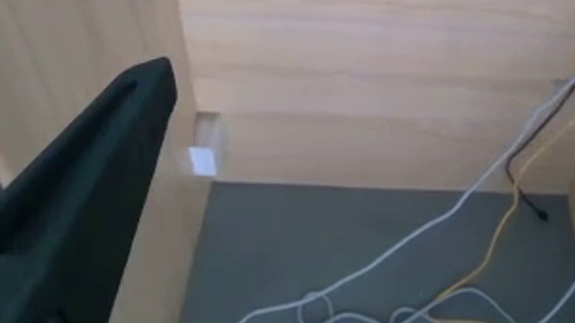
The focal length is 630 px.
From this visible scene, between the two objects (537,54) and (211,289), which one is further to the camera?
(211,289)

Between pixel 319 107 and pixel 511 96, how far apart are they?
0.344m

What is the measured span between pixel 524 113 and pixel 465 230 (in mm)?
272

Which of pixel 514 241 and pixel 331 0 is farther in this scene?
pixel 514 241

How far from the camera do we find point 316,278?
4.120ft

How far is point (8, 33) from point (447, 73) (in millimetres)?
741

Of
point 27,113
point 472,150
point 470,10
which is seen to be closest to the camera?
point 27,113

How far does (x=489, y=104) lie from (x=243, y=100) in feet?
1.459

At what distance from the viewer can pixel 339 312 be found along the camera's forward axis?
3.980 ft

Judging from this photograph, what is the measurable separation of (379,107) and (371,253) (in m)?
0.290

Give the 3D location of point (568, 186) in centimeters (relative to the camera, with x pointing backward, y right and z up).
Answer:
(-130.6, 58.1, -5.5)

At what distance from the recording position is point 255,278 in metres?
1.262

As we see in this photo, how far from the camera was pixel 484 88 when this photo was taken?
1.119 metres

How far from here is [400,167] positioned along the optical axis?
1310 millimetres

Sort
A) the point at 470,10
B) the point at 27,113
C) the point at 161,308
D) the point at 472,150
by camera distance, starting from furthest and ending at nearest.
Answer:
the point at 472,150 > the point at 161,308 > the point at 470,10 > the point at 27,113

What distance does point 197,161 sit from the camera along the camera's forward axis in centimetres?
118.4

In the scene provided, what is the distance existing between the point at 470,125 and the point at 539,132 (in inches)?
5.24

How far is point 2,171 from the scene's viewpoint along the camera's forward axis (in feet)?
1.903

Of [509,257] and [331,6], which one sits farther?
[509,257]

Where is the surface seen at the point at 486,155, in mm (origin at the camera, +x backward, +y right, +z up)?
(-1261, 393, 8)

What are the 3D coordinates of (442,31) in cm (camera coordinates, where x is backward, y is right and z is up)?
(-102.7, 25.0, 20.7)

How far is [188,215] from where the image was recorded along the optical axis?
120.4cm

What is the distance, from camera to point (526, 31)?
1009 mm
